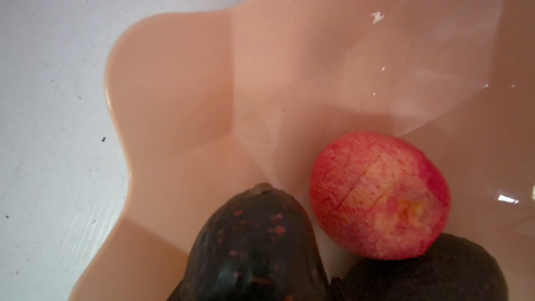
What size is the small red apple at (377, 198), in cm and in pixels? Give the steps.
Actual span ≈ 4.8 cm
Edges: (363, 255), (394, 137)
Apparent span = sqrt((394 - 363)^2 + (255 - 137)^2) = 122 px
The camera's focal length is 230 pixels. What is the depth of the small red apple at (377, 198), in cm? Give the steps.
Distance = focal length * actual span / apparent span = 230 * 4.8 / 122 = 9.0 cm
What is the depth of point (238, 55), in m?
0.10
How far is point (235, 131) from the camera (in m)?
0.12
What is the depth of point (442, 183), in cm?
8.8
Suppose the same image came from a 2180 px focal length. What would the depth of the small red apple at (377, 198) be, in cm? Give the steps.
Distance = focal length * actual span / apparent span = 2180 * 4.8 / 122 = 85.8 cm
